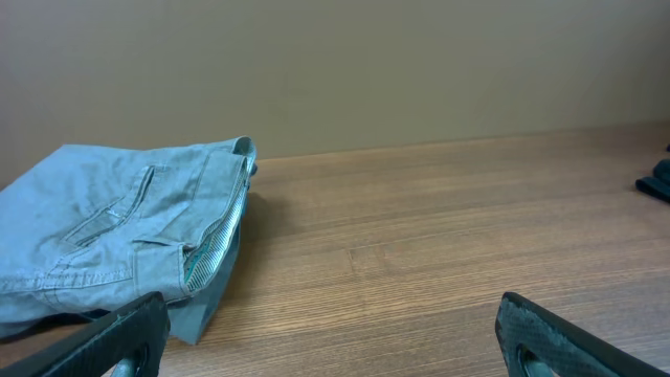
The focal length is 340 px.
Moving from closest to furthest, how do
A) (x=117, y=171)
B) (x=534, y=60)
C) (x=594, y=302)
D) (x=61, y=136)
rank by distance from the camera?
(x=594, y=302)
(x=117, y=171)
(x=61, y=136)
(x=534, y=60)

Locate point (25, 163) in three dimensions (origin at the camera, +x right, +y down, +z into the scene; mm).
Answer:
(-514, -42, 556)

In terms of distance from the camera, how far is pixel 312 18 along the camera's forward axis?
514mm

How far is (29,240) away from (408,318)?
323 mm

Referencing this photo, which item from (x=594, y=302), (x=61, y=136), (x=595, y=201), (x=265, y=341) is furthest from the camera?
(x=61, y=136)

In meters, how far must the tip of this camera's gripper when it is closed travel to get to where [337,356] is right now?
0.204

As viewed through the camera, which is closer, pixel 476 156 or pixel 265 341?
pixel 265 341

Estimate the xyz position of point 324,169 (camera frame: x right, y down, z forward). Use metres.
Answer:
(-0.020, -0.034, 0.567)

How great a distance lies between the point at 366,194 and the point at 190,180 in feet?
0.795

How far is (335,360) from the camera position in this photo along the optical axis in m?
0.270

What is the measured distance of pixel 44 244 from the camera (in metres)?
0.272

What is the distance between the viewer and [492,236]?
40.1 cm

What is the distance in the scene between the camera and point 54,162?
1.243 feet

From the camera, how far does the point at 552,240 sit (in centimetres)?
39.0

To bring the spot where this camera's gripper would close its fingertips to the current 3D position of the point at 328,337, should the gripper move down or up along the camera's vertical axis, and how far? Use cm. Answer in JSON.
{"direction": "down", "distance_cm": 9.2}

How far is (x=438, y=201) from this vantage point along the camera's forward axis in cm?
47.2

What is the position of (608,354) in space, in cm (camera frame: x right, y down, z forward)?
(5.0, 3.0, 6.2)

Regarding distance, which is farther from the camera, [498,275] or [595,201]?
[595,201]

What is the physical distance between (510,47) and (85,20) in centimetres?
66.5

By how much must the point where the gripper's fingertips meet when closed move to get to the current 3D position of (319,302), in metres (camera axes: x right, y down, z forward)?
(-0.015, 0.073, 0.228)

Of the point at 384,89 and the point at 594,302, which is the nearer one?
the point at 594,302

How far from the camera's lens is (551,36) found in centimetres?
58.8

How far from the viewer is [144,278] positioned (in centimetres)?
25.3

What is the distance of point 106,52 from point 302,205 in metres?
0.368

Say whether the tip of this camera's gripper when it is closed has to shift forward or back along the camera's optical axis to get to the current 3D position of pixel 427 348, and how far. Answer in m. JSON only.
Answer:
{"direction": "forward", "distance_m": 0.181}

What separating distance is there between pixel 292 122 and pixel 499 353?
0.455 m

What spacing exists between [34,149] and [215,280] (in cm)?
47.8
